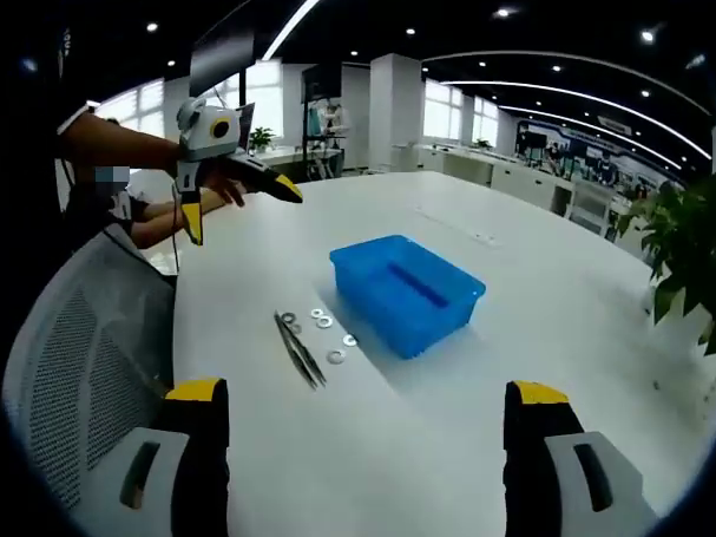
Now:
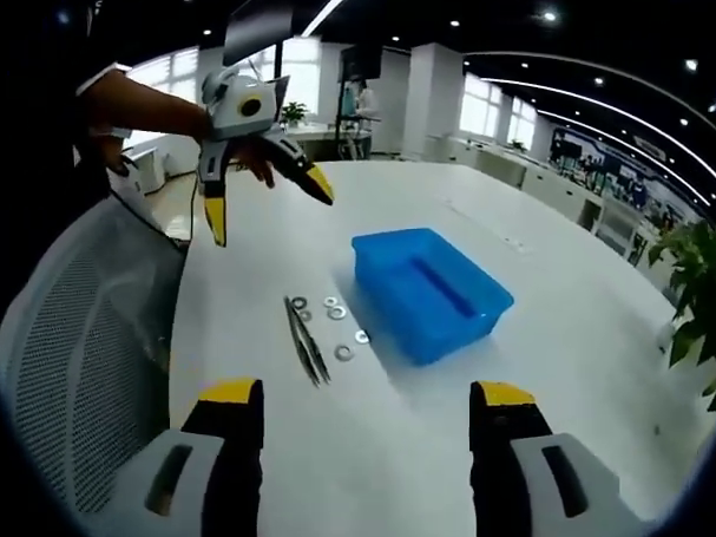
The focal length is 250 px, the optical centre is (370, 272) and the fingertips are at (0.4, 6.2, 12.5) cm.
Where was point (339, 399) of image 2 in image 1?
[335, 399]
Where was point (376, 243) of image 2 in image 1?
[353, 254]
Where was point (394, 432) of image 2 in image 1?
[391, 422]
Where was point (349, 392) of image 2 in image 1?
[344, 391]
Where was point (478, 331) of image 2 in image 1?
[456, 321]
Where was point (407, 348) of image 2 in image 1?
[392, 345]
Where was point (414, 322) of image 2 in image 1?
[396, 321]
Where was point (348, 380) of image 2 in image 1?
[342, 380]
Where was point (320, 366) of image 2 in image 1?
[315, 370]
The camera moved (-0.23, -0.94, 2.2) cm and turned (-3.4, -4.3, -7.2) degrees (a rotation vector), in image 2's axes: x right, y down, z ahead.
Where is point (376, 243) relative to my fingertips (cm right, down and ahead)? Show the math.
Same point in image 1: (353, 254)
Lens distortion: small
Corrected for the turn = (353, 254) rotated by (3.4, 4.3, 7.2) degrees = (375, 238)
Shift in y = 238 - 243 = -5 px, too small to triangulate
Depth ≈ 31.3 cm
Right of the camera = (x - centre x) * depth / focal length = (376 - 370) * 31.3 / 250 = 0.8 cm
Down from the camera = (y - centre y) * depth / focal length = (243 - 272) * 31.3 / 250 = -3.6 cm
From the fingertips = (right, down, depth) - fingertips = (0.8, -3.6, 31.3) - (0.4, 6.2, 12.5) = (0.4, -9.8, 18.8) cm
Between the fingers? no
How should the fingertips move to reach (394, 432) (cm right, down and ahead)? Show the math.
Same point in image 1: (391, 422)
Lens distortion: too large to triangulate
Depth ≈ 16.7 cm
Right of the camera ≈ 1.9 cm
Down from the camera ≈ 12.6 cm
From the fingertips = (right, down, depth) - fingertips = (1.9, 12.6, 16.7) - (0.4, 6.2, 12.5) = (1.5, 6.4, 4.2) cm
Between the fingers? no
